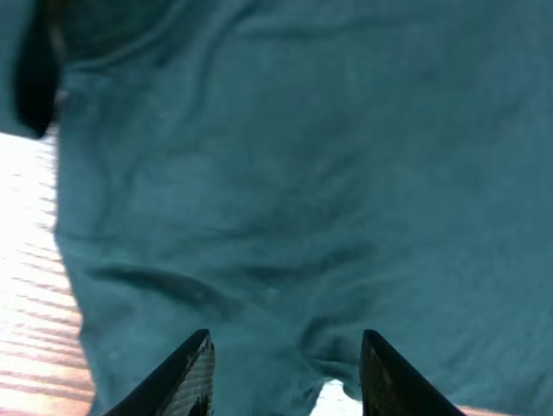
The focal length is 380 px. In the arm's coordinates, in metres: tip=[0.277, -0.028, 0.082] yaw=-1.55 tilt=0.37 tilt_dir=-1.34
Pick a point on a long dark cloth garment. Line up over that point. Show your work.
Long dark cloth garment: at (353, 165)
Spot straight below the gripper: (215, 212)
Offset right in the image ≈ 0.071 m
Offset up in the image ≈ 0.017 m
Image right, in the arm's axes = (cos(yaw), sin(yaw)) = (cos(-1.55), sin(-1.55)) = (0.021, -1.000)
Image up, in the arm's axes = (-sin(yaw), cos(yaw)) = (1.000, 0.021)
Move = offset right · image right + offset up · image up = 0.071 · (0.021, -1.000) + 0.017 · (1.000, 0.021) = (0.018, -0.071) m
New position = tip + move = (0.277, -0.028) + (0.018, -0.071) = (0.295, -0.099) m
Length of the move = √(0.018² + (-0.071)²) = 0.073 m
Already lined up (within 0.02 m)? 0.073 ≥ 0.02, so no
